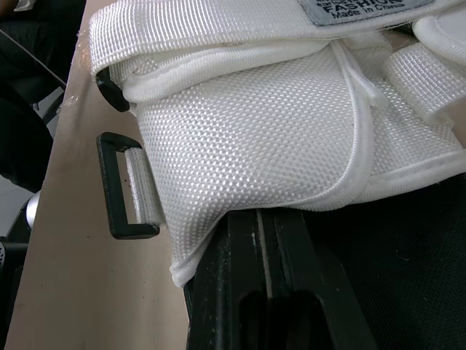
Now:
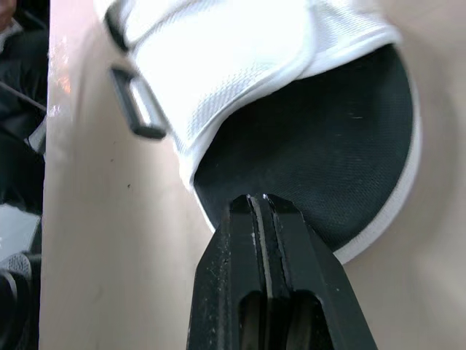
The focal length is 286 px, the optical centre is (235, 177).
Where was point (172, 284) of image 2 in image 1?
out of view
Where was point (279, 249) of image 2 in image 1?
on the gripper
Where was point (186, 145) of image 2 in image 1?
hidden
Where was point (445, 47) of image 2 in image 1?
out of view
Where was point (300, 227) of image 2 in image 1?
on the gripper
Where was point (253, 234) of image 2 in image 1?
on the gripper
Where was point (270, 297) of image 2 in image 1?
on the gripper
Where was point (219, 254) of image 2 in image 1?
on the gripper
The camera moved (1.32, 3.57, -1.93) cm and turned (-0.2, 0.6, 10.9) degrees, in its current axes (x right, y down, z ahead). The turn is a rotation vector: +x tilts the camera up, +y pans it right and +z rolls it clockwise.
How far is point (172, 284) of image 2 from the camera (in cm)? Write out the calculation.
Same point in image 1: out of view, so can't triangulate
Depth by eye ≈ 11.6 cm
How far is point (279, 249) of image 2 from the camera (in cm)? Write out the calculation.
Same point in image 1: it moves with the camera, so can't triangulate
Depth by eye ≈ 6.4 cm
